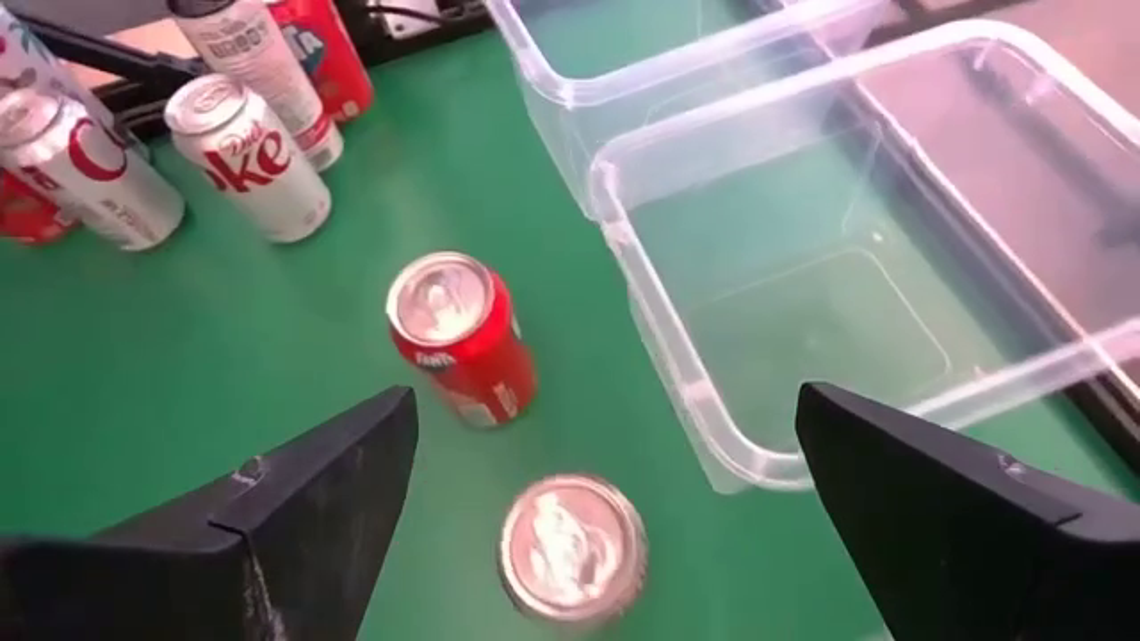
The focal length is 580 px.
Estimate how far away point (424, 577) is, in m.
0.35
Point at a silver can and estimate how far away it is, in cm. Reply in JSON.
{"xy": [227, 130], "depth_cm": 37.7}
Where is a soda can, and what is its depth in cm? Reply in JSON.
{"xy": [232, 29], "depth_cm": 38.2}
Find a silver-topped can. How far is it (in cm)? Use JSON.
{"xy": [572, 543], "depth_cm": 23.5}
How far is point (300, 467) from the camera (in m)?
0.07
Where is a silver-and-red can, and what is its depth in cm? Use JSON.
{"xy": [453, 321], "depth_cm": 28.7}
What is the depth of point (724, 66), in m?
0.33
